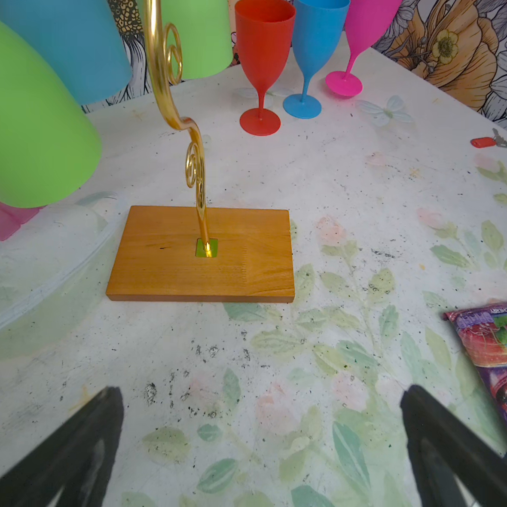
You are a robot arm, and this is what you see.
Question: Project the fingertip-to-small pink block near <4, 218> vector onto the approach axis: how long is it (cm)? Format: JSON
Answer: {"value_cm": 28.5}

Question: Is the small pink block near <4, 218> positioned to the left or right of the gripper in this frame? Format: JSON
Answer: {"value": "left"}

